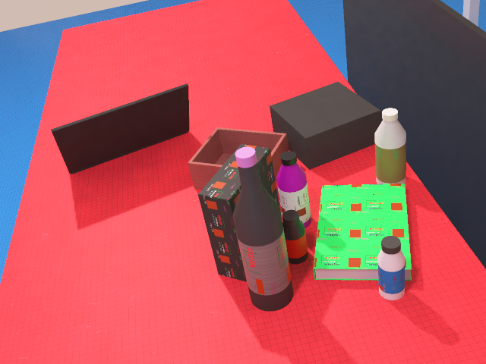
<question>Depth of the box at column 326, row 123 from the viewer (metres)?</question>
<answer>~1.31m</answer>
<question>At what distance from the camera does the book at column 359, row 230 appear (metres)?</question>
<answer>~1.09m</answer>
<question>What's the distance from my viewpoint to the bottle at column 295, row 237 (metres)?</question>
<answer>~1.05m</answer>
